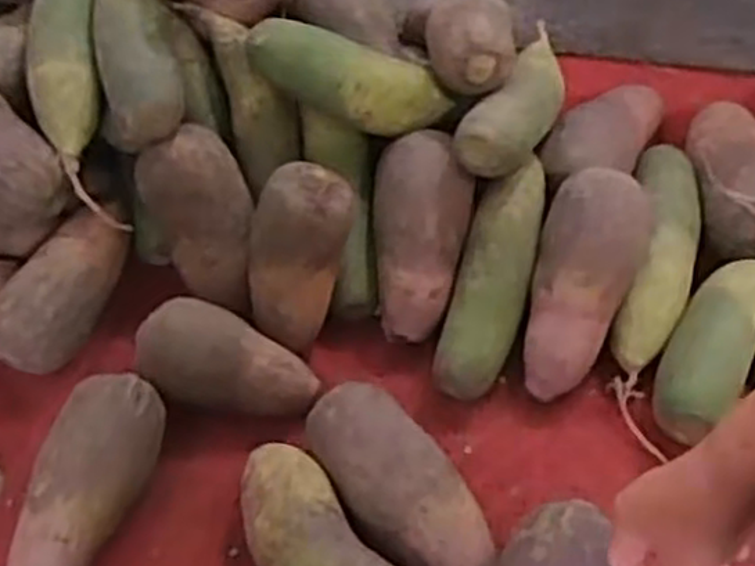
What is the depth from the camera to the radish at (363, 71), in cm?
74.2
